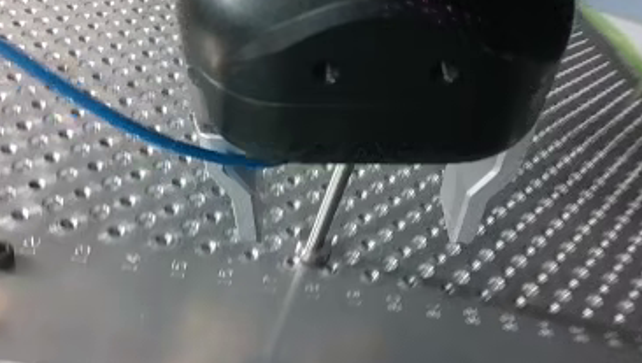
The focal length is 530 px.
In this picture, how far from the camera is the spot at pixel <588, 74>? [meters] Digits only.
0.574
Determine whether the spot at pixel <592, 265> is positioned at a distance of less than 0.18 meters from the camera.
no
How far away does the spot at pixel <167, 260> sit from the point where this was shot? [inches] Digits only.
9.1
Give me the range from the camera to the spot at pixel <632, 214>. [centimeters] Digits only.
37.6
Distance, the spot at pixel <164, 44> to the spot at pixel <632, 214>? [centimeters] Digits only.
34.6
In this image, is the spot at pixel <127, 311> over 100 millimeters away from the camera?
yes
